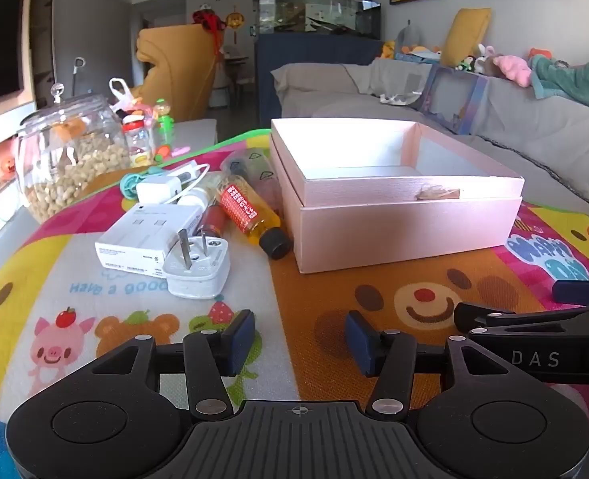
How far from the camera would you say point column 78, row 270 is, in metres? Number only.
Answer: 0.201
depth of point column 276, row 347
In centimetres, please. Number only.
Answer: 15.7
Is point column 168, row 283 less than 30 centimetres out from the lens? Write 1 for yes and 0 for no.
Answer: 1
